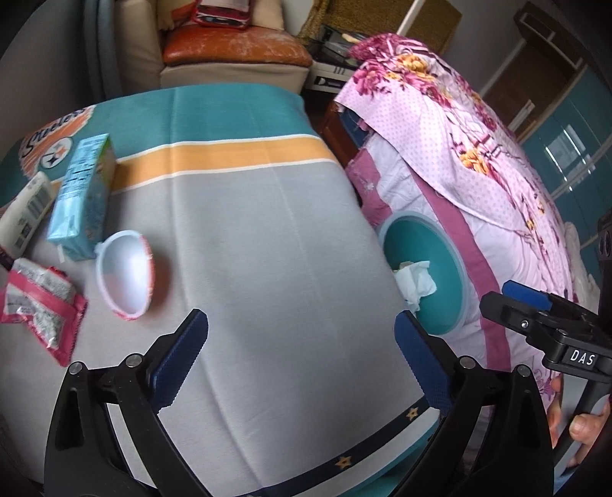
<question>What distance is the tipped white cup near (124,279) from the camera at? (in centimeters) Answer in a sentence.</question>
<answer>From the lens, the tipped white cup near (124,279) is about 16 centimeters away.</answer>
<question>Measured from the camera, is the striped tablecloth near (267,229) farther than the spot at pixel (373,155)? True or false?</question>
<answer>False.</answer>
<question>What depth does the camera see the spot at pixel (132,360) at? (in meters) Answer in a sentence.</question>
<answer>The distance between the lens and the spot at pixel (132,360) is 0.06 meters.</answer>
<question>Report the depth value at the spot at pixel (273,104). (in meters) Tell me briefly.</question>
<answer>The depth of the spot at pixel (273,104) is 0.32 meters.</answer>
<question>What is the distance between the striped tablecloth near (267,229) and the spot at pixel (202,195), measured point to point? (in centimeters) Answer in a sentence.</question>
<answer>Measured point to point, the striped tablecloth near (267,229) and the spot at pixel (202,195) are 8 centimeters apart.</answer>
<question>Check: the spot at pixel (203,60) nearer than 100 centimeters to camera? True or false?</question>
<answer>True.</answer>
